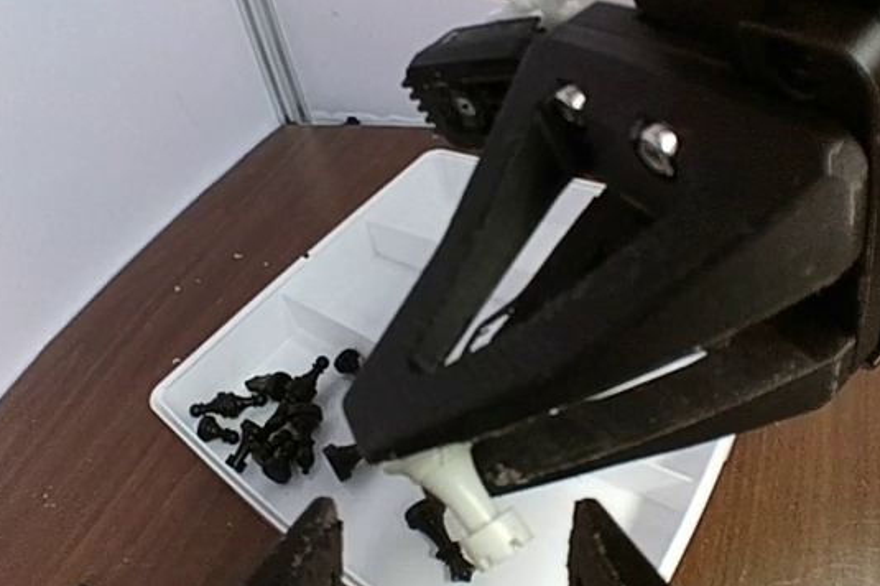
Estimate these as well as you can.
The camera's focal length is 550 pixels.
The white moulded tray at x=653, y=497, left of the hand or right of it?
Answer:
right
Tool tip moves 4.3 centimetres along its heading. Still short of the white moulded tray afterwards? True or false?
Answer:
true
